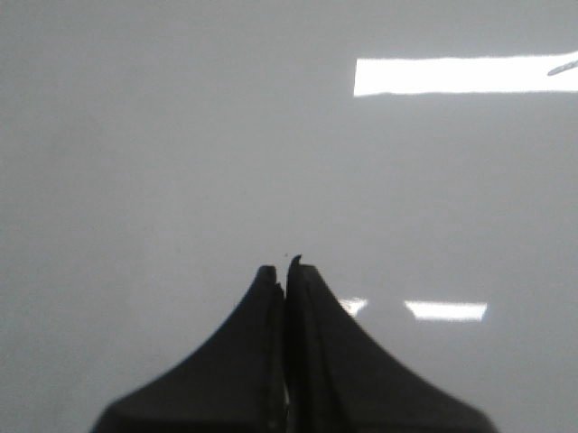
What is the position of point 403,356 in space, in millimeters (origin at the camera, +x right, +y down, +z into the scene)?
(91, 129, 357)

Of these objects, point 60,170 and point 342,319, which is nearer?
point 342,319

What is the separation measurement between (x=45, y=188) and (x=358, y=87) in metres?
0.304

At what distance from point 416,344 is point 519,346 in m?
0.081

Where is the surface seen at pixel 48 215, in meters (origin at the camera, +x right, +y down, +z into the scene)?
(-0.216, 0.017, 0.400)

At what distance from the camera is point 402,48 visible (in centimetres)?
42.8

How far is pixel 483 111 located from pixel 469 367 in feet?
0.738

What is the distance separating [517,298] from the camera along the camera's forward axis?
36.8 cm

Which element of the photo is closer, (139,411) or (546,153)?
(139,411)

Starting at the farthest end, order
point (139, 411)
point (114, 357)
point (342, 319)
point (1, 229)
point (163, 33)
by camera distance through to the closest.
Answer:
1. point (163, 33)
2. point (1, 229)
3. point (114, 357)
4. point (342, 319)
5. point (139, 411)

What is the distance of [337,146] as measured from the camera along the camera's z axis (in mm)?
407

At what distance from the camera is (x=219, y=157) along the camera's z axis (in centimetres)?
40.8

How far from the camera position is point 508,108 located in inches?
16.21

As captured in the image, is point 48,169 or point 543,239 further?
point 48,169

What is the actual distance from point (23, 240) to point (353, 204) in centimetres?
29.4

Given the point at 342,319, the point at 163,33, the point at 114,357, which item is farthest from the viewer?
the point at 163,33

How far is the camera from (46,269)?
1.272ft

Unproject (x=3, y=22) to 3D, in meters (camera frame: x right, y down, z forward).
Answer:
(-0.289, -0.176, 0.449)

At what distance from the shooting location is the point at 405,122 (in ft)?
1.349

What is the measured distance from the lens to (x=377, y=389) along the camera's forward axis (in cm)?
6.9

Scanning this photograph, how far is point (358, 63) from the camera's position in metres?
0.426

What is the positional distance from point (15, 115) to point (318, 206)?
0.300 metres

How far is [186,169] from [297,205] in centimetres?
10.8
